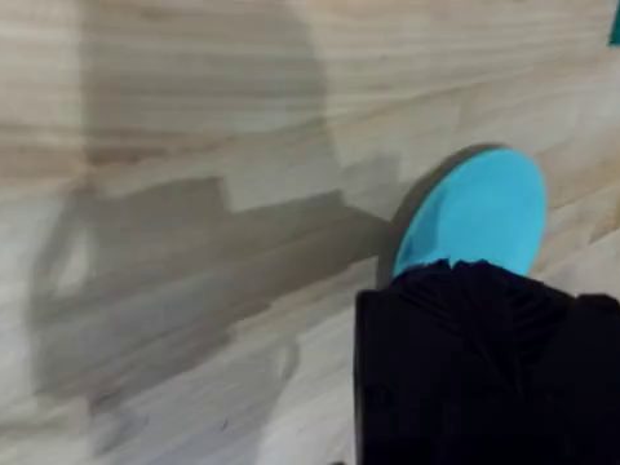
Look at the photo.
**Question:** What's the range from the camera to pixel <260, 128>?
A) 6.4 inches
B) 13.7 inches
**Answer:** A) 6.4 inches

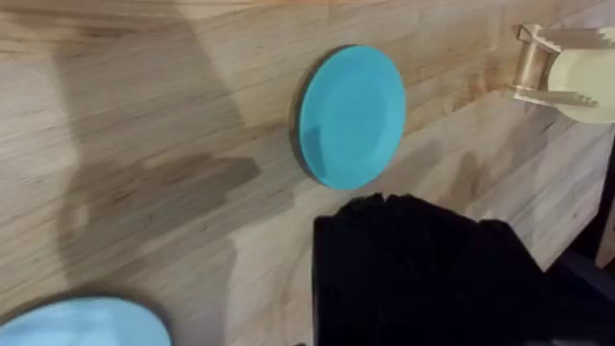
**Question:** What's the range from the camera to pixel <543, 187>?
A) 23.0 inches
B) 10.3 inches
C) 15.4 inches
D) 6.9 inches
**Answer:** A) 23.0 inches

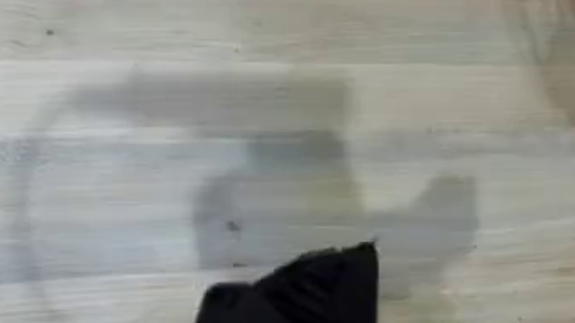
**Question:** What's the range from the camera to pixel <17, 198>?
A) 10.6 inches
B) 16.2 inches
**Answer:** B) 16.2 inches

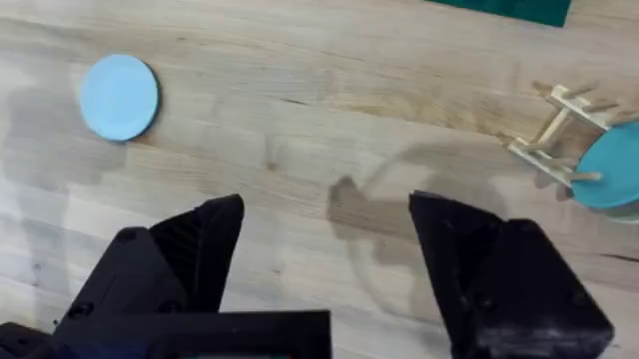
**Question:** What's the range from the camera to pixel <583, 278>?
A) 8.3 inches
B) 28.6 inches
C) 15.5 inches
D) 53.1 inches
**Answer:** C) 15.5 inches

